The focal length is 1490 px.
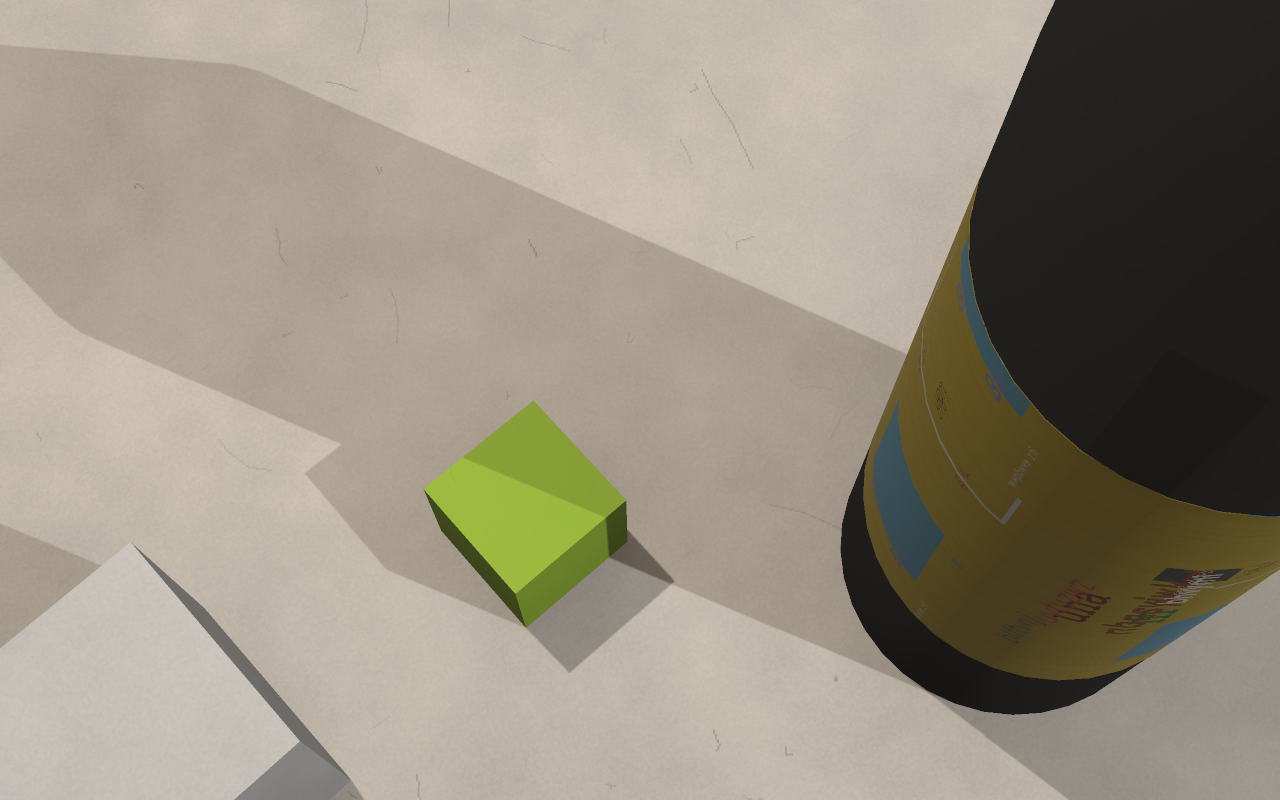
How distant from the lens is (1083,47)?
174mm

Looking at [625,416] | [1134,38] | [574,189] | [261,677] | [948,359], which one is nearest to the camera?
[1134,38]

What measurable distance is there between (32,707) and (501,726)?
10.1cm

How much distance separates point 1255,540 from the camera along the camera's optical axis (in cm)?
21.1

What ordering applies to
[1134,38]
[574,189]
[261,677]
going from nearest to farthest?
[1134,38]
[261,677]
[574,189]

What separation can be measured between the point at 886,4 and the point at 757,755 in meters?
0.208

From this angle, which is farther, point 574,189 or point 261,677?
point 574,189

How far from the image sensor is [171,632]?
0.292 meters

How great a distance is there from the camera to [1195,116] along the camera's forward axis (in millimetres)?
157

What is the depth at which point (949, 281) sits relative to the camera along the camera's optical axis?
230 millimetres

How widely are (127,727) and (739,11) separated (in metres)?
0.246

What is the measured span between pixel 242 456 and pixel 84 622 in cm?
7.8

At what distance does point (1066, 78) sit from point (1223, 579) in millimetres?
95

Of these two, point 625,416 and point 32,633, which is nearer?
point 32,633

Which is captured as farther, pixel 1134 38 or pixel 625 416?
pixel 625 416

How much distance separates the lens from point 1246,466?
18.6 cm

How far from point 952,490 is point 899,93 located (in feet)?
0.594

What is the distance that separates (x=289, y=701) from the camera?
341 mm

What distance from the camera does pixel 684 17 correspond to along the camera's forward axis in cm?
41.1

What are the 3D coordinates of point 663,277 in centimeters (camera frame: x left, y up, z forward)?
(-0.6, 3.1, 38.1)

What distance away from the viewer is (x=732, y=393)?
0.369m

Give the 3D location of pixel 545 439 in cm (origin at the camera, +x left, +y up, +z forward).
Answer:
(2.1, -0.9, 33.1)

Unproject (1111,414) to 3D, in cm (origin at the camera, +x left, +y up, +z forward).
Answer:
(-6.0, -0.2, 19.1)
